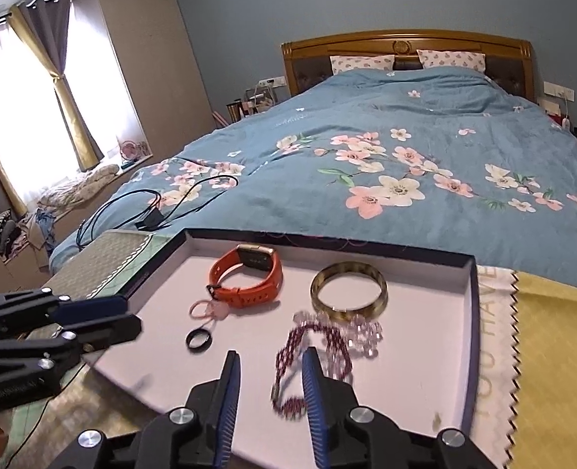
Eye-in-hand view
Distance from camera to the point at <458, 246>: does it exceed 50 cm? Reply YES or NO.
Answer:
NO
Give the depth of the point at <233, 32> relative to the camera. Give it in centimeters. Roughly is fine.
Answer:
221 cm
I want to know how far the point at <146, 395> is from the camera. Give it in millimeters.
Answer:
189 mm
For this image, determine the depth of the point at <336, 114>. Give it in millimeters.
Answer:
963 mm
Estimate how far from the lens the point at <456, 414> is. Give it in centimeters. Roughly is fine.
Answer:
14 cm
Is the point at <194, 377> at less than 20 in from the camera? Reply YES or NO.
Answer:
YES
